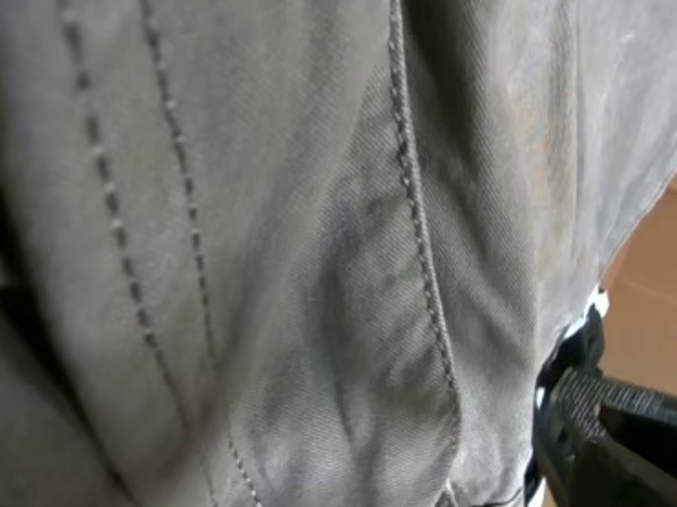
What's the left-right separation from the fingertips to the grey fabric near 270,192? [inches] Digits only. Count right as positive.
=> -0.4
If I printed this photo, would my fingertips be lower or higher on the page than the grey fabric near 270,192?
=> lower
